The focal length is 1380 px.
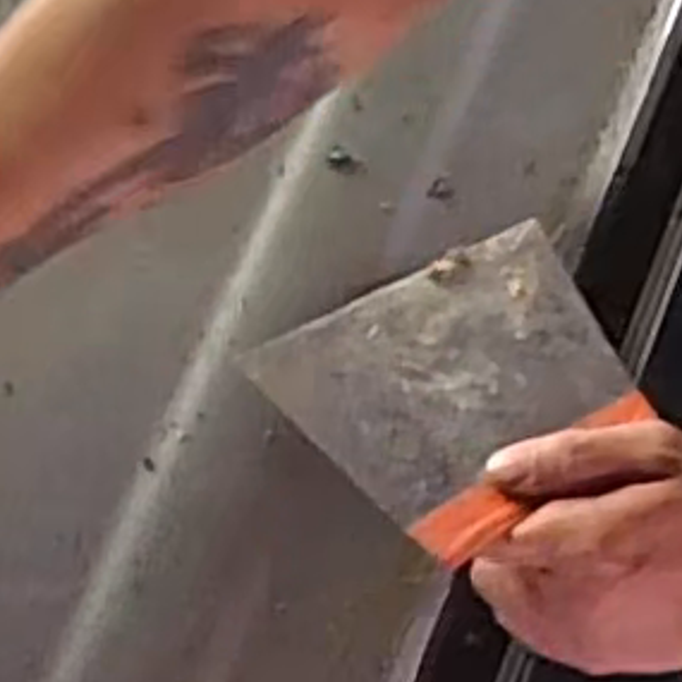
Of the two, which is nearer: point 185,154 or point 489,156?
point 185,154

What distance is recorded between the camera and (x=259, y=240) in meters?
0.55

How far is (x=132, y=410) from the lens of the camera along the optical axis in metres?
0.54

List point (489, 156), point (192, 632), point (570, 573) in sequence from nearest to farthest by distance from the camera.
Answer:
1. point (570, 573)
2. point (192, 632)
3. point (489, 156)

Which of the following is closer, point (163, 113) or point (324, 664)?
point (163, 113)

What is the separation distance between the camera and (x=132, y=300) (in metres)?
0.55

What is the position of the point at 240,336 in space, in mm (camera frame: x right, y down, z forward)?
(-39, -2, 539)

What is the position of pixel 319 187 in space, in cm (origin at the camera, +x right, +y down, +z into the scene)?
(-0.9, -6.2, 55.6)

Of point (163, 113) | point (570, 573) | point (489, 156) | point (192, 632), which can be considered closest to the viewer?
point (163, 113)

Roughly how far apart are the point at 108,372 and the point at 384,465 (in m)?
0.13

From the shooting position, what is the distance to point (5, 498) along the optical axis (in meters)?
0.53

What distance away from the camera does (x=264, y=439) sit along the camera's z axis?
52.6 cm

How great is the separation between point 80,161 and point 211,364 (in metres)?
0.16

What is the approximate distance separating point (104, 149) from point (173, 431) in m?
0.17

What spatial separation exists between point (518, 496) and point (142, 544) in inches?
5.62

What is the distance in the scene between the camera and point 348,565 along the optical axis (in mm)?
523

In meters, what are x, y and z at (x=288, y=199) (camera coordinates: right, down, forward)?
(-0.021, -0.057, 0.553)

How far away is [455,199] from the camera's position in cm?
56.1

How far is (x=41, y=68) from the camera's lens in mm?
384

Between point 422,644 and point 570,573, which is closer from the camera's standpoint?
point 570,573

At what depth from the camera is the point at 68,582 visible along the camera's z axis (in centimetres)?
52.2

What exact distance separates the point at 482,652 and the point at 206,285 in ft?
0.59

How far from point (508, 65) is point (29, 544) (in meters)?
0.27
